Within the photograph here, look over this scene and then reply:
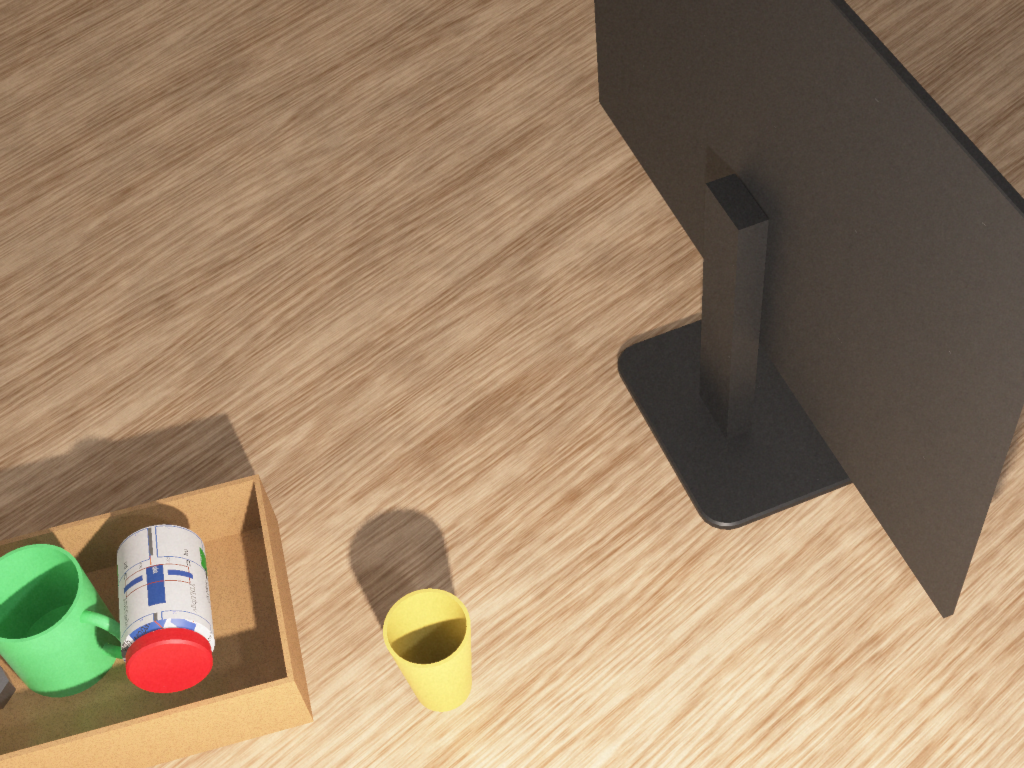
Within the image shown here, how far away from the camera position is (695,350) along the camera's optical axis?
132.2 cm

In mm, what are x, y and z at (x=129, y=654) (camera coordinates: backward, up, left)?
(-1068, -205, 291)

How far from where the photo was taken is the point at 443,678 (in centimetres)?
107.2

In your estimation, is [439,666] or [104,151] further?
[104,151]

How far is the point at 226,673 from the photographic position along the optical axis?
1168 mm

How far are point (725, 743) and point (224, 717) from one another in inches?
15.39

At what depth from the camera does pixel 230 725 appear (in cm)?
110.7

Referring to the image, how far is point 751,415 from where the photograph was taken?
1243mm

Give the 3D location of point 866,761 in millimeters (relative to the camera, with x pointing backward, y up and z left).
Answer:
(-1077, -289, -272)

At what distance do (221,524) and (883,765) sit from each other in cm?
58.7

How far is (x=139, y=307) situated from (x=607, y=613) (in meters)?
0.592

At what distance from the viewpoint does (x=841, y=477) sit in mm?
1223

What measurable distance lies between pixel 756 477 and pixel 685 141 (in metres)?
0.299

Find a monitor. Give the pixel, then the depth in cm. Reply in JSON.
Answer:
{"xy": [822, 273], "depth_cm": 99.2}

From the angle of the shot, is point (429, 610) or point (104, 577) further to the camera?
point (104, 577)

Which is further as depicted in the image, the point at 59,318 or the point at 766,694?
the point at 59,318

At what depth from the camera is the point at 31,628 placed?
1.206 meters

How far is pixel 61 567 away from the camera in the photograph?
1.166 metres

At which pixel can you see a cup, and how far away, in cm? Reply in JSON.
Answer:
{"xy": [430, 640], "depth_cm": 113.4}
